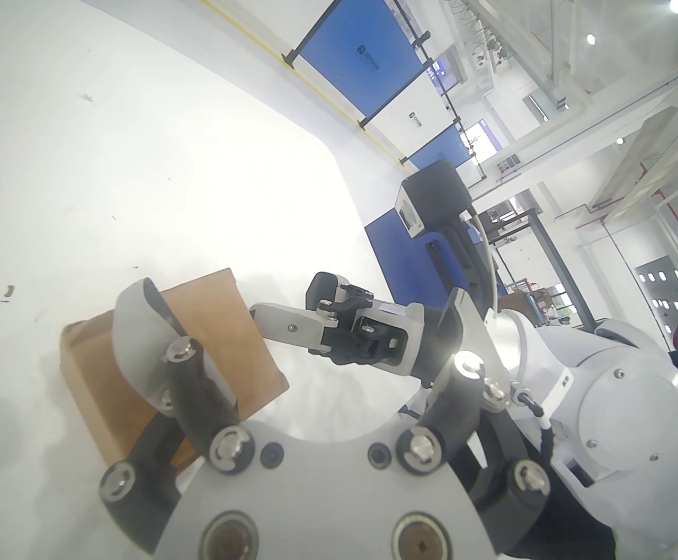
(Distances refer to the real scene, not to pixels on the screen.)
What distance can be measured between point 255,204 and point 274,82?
256.3cm

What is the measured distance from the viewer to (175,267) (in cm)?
23.0

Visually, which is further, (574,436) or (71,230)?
(71,230)

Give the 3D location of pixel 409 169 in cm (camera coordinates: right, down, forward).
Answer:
(148.3, -204.8, 466.3)

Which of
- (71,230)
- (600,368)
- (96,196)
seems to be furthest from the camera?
(96,196)

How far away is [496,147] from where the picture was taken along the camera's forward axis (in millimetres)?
5345

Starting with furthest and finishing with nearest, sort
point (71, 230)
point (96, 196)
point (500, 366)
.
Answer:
1. point (96, 196)
2. point (71, 230)
3. point (500, 366)

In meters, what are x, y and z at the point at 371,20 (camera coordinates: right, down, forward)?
(0.426, -2.644, 2.427)

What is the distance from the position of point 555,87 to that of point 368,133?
4.021m

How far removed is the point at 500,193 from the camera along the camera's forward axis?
17.298 ft

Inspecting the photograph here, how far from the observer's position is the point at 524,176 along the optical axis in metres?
4.841

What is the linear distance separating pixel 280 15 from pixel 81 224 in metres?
3.229

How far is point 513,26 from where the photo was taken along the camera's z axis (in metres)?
4.180

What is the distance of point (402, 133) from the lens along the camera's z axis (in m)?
3.927

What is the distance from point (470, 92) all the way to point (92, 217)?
24.153 ft

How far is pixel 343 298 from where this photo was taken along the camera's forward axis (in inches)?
9.65

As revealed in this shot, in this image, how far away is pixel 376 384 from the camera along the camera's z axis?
0.373 m

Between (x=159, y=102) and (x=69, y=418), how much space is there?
1.125 ft

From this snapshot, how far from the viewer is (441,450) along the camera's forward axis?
61mm

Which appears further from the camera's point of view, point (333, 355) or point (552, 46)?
point (552, 46)

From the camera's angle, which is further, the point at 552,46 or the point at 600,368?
the point at 552,46

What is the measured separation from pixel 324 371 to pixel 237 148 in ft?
1.108

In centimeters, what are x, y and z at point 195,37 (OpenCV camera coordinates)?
(-94.2, -169.9, 164.7)
